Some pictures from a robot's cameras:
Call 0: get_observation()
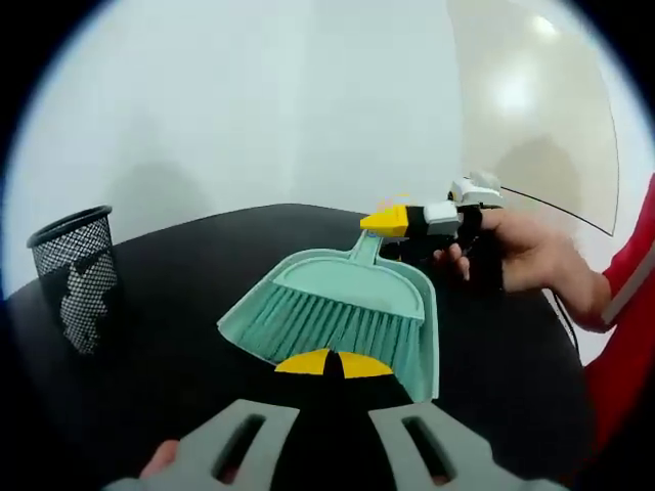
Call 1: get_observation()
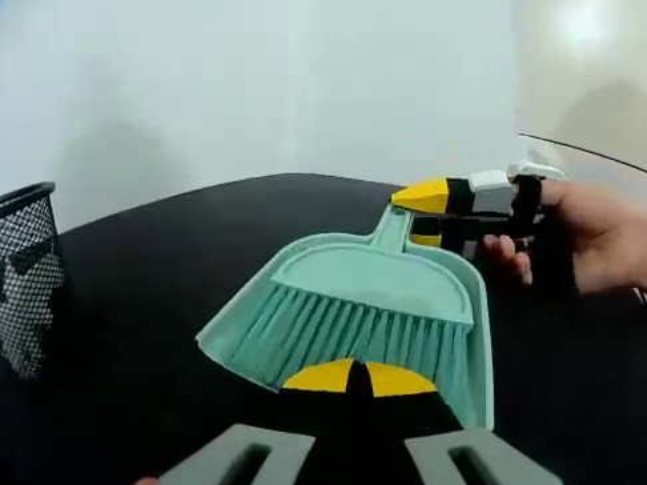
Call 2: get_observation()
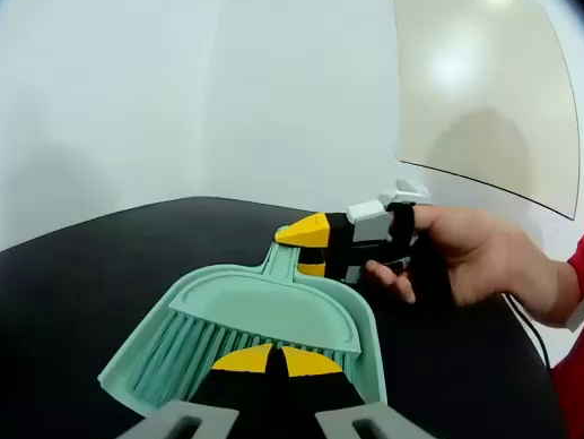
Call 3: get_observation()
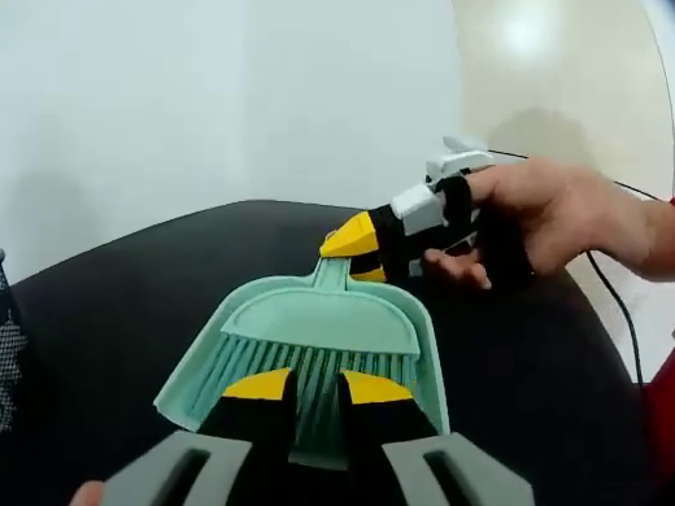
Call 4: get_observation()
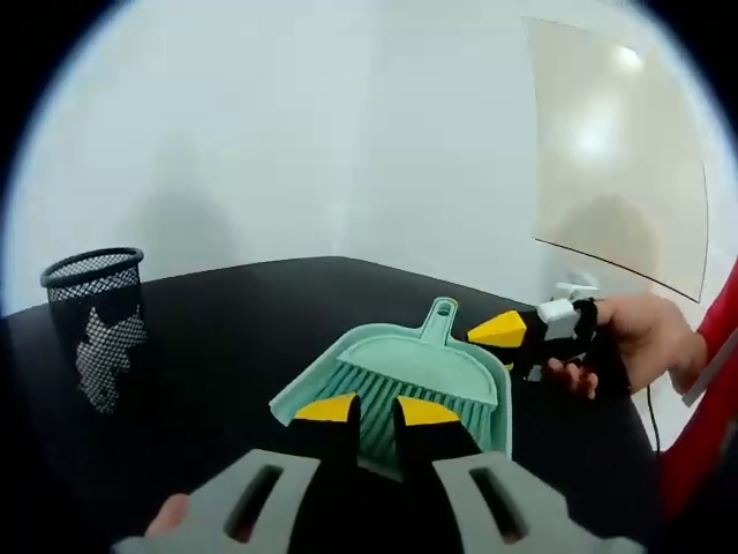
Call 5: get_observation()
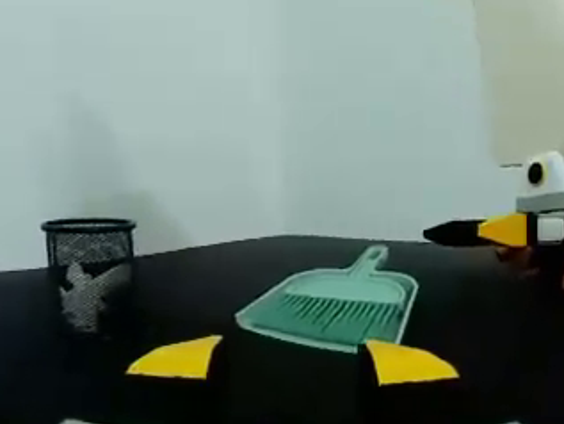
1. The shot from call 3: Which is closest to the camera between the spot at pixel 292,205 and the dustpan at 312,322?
dustpan at 312,322
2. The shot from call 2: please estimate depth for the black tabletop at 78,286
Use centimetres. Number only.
15.2
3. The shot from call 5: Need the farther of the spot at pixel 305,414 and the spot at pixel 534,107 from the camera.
spot at pixel 534,107
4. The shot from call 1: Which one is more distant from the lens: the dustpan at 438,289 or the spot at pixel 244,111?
spot at pixel 244,111
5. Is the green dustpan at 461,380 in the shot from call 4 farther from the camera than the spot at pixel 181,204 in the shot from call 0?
Nope.
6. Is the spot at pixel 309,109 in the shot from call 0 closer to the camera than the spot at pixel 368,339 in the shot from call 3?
Nope.
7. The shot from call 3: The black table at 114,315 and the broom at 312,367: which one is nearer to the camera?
broom
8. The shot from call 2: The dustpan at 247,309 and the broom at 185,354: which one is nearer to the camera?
broom
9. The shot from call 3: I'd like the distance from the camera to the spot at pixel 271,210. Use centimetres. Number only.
54.4
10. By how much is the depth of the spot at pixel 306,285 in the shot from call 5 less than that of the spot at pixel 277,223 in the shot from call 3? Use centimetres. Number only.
6.8
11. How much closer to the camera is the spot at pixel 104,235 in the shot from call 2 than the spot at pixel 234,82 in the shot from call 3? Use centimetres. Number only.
27.7
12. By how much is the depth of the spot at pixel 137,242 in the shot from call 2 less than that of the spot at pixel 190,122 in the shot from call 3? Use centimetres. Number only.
20.6
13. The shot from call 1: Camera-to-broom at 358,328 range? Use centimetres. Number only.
13.5
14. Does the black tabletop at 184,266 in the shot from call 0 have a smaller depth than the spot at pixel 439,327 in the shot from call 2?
Nope.
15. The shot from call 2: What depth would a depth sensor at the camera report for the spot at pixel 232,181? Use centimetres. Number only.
62.8
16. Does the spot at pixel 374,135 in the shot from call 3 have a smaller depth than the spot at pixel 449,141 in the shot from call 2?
Nope.
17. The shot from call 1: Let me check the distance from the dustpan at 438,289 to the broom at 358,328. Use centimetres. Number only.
4.7
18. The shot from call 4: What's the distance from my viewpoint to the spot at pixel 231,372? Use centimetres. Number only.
15.4
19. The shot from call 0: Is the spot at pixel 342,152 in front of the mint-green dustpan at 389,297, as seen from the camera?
Nope.
